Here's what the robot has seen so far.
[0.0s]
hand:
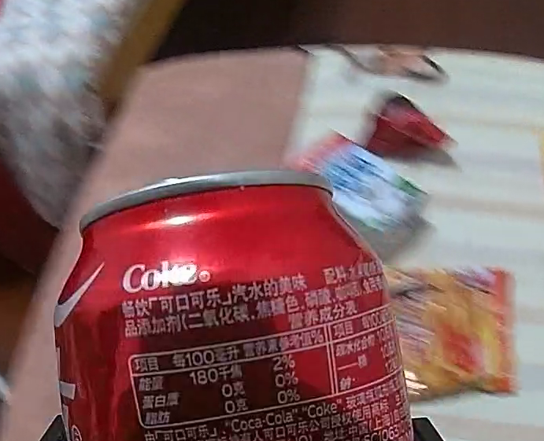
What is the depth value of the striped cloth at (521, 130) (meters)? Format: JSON {"value_m": 0.354}
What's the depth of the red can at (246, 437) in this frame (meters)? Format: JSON {"value_m": 0.071}
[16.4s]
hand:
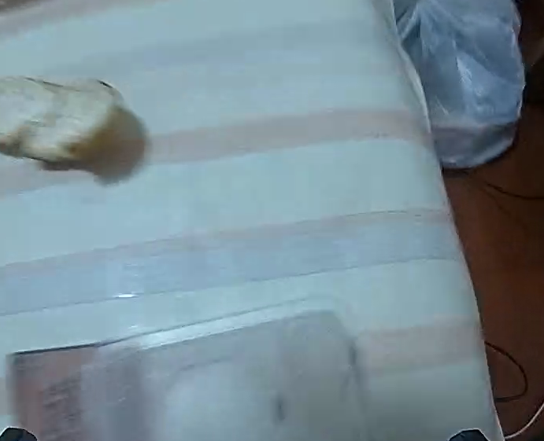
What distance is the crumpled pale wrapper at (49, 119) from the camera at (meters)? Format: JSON {"value_m": 0.158}
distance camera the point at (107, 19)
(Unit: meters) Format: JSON {"value_m": 0.179}
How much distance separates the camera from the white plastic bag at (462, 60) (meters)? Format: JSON {"value_m": 0.568}
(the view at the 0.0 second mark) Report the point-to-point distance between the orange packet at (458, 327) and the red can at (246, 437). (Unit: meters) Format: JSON {"value_m": 0.235}
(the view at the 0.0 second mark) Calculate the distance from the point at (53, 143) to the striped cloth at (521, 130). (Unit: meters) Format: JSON {"value_m": 0.514}
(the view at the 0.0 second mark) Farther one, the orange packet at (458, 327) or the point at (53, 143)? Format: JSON {"value": "point at (53, 143)"}
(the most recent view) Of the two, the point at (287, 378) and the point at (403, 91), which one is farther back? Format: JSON {"value": "point at (403, 91)"}
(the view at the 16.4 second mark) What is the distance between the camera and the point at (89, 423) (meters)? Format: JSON {"value_m": 0.133}
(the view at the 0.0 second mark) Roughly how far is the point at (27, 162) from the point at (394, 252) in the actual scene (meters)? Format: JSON {"value_m": 0.517}
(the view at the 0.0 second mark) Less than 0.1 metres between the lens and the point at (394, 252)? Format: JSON {"value": false}
